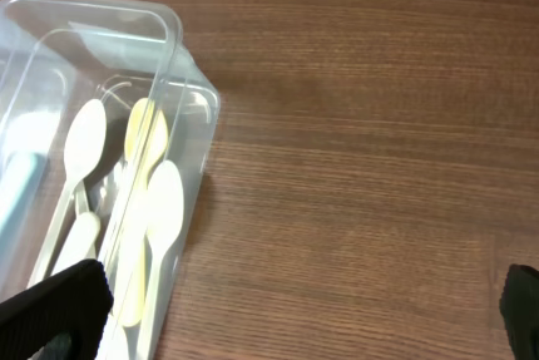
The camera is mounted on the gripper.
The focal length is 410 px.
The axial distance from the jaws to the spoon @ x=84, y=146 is 19.9 centimetres.
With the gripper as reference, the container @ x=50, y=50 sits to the left.
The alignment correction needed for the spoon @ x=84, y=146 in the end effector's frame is 16.7 centimetres left and 6.4 centimetres down.
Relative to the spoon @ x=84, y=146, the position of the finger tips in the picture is lower.
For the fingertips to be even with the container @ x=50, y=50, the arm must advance 21.5 centimetres.
